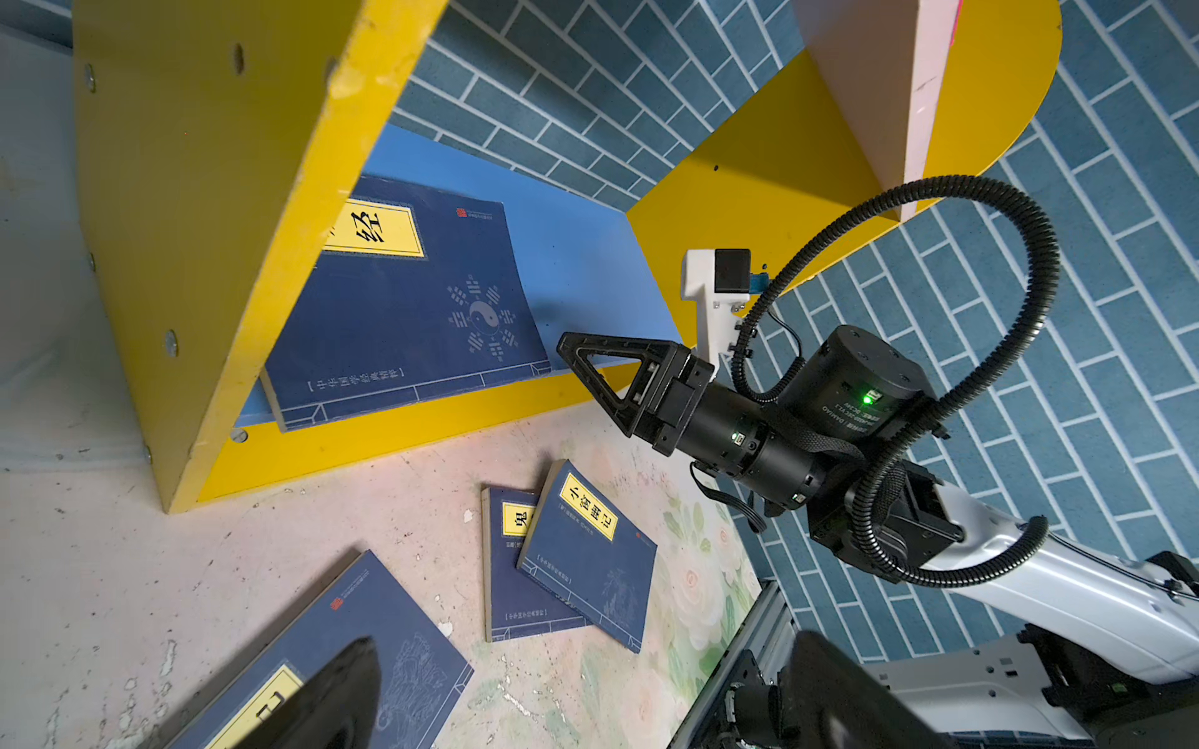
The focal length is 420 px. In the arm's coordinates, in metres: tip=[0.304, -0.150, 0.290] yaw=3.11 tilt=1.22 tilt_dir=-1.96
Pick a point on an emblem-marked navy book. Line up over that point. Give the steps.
Emblem-marked navy book: pixel (409, 323)
Where the gripper would land: (266, 702)
Gap right in the picture ≈ -0.022 m, ignoring height (the point only appears right of the landing spot because of the viewpoint)
Gap up in the picture ≈ 0.172 m
Picture right, in the arm's axes = (cos(yaw), sin(yaw)) = (cos(3.11), sin(3.11)) = (-1.000, 0.032)
Picture up, in the arm's axes = (-sin(yaw), cos(yaw)) = (-0.032, -1.000)
Move = gap right * picture right + gap up * picture up = -0.022 * (-1.000, 0.032) + 0.172 * (-0.032, -1.000) = (0.016, -0.173) m
Target = tip + move = (0.304, -0.150) + (0.016, -0.173) = (0.320, -0.323) m
Distance to move = sqrt(0.016^2 + (-0.173)^2) = 0.174 m
Lined up before moving (within 0.02 m)? 0.174 >= 0.02, so no
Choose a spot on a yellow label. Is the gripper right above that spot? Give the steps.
Yellow label: pixel (576, 495)
Where the gripper would land: (266, 702)
Gap right in the picture ≈ 0.235 m
Gap up in the picture ≈ 0.190 m
Picture right, in the arm's axes = (cos(yaw), sin(yaw)) = (cos(3.11), sin(3.11)) = (-1.000, 0.032)
Picture up, in the arm's axes = (-sin(yaw), cos(yaw)) = (-0.032, -1.000)
Move = gap right * picture right + gap up * picture up = 0.235 * (-1.000, 0.032) + 0.190 * (-0.032, -1.000) = (-0.241, -0.182) m
Target = tip + move = (0.304, -0.150) + (-0.241, -0.182) = (0.063, -0.332) m
Distance to move = sqrt((-0.241)^2 + (-0.182)^2) = 0.302 m
Lined up (within 0.02 m)? 0.302 >= 0.02, so no
